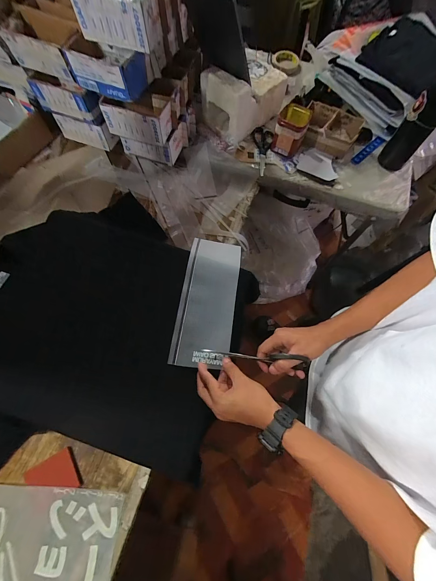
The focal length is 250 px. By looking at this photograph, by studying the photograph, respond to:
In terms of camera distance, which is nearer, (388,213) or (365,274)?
(388,213)

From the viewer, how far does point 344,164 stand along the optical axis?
75.6 cm

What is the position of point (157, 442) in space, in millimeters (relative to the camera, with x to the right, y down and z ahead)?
(-103, 261, 428)

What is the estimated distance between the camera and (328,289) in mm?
1498

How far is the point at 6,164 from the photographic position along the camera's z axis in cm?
73.5

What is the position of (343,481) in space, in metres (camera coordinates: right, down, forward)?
(0.148, 0.224, 0.293)

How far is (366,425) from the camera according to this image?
31.0cm

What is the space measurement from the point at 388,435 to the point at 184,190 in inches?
28.63

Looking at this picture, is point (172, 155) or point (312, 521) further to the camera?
point (312, 521)

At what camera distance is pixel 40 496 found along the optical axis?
1.582 ft

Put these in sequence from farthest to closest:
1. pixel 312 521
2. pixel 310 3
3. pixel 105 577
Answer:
pixel 312 521 > pixel 310 3 > pixel 105 577

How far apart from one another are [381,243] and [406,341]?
1459 mm

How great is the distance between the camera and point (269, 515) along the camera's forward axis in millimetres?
1083

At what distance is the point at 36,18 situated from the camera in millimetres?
594

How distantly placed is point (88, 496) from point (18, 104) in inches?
42.38

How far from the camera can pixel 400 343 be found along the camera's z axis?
29.5cm

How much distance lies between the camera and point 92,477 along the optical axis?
1.647ft

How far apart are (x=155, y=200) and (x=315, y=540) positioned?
1500mm

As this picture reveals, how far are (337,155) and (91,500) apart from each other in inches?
42.05

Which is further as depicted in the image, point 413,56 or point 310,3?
point 310,3

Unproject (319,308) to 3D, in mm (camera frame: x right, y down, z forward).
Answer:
(611, 106, 1507)

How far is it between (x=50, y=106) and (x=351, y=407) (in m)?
0.953

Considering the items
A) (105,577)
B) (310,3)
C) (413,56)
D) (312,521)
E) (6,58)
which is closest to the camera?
(105,577)
